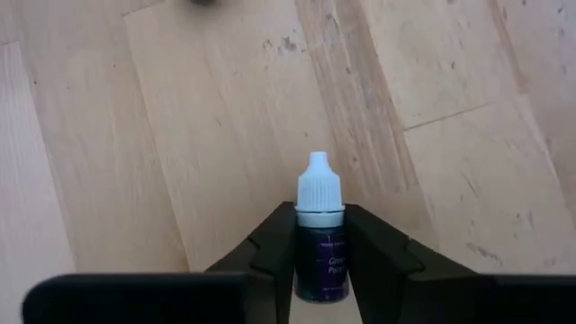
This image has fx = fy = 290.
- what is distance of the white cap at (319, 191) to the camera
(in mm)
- approx. 93 mm
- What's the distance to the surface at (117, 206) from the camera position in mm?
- approx. 111 mm
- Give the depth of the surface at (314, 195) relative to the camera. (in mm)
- approx. 93 mm
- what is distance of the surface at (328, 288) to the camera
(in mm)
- approx. 87 mm
